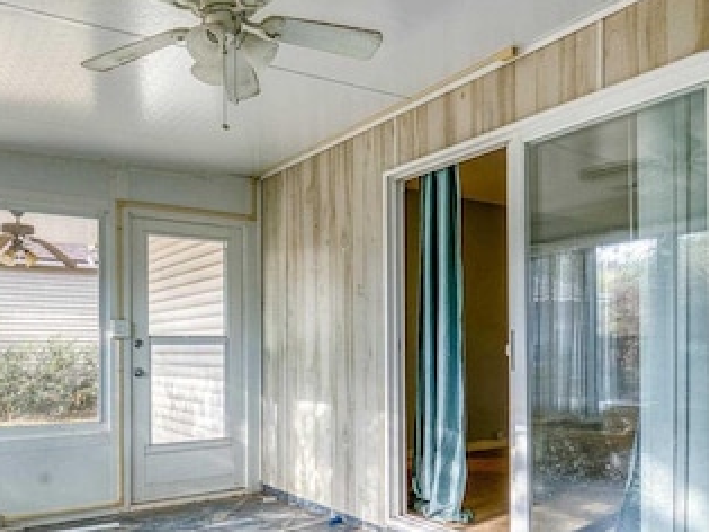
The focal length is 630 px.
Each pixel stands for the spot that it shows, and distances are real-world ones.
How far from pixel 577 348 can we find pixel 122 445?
297cm

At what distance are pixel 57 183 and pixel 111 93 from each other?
120 centimetres

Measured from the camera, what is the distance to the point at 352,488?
12.2 ft

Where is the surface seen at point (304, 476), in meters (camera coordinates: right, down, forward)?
(-0.35, 1.44, 4.13)

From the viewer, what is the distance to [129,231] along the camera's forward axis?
4264 millimetres

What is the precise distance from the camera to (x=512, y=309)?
2.94 meters

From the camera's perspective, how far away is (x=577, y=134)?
279cm

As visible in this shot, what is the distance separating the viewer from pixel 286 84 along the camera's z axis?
3216 millimetres

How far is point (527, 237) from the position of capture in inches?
115

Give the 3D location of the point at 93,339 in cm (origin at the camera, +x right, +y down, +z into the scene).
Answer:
(-177, 50, 406)

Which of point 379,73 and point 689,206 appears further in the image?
point 379,73

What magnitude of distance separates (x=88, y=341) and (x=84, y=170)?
3.77ft

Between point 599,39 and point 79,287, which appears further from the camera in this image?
point 79,287

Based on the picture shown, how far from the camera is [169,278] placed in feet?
14.6

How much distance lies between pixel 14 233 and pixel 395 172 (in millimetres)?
2421

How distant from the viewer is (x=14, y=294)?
381 centimetres

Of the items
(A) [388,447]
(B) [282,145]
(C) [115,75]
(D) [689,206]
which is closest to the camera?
(D) [689,206]

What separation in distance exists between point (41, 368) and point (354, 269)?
2119mm

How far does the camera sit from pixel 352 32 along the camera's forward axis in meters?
2.19

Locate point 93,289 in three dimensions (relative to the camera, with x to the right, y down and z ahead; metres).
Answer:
(-1.78, 0.17, 4.11)

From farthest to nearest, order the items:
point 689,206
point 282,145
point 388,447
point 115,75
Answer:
point 282,145, point 388,447, point 115,75, point 689,206

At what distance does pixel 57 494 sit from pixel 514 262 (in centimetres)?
312

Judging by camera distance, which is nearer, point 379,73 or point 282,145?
point 379,73
